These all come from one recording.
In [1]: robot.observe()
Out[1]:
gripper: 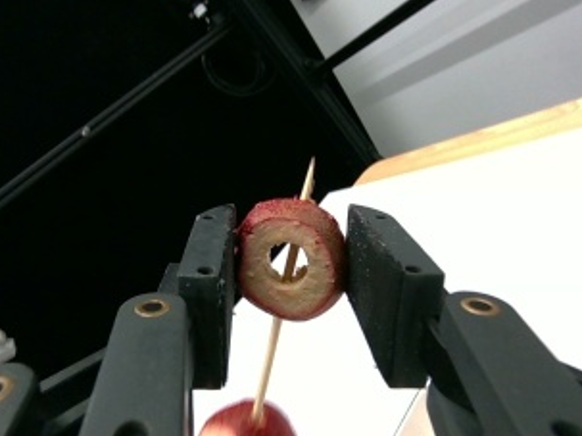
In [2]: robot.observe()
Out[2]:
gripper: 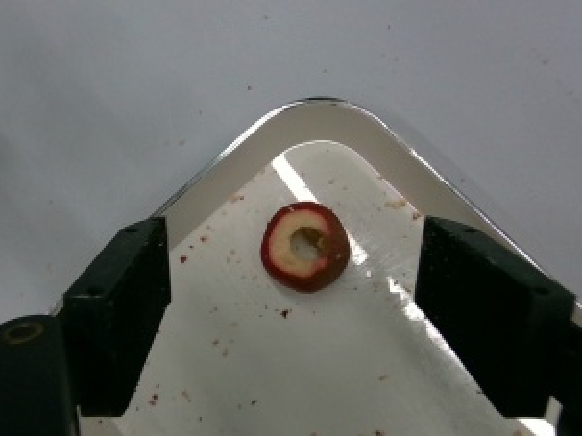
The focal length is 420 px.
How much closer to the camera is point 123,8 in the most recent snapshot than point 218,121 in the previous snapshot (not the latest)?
137 cm.
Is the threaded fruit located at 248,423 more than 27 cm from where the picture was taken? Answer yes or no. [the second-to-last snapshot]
No.
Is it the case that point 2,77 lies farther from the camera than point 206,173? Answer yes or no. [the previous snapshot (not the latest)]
No.
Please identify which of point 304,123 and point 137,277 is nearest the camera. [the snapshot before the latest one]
Point 137,277.
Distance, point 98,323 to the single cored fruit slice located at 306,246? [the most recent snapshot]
About 8 cm.
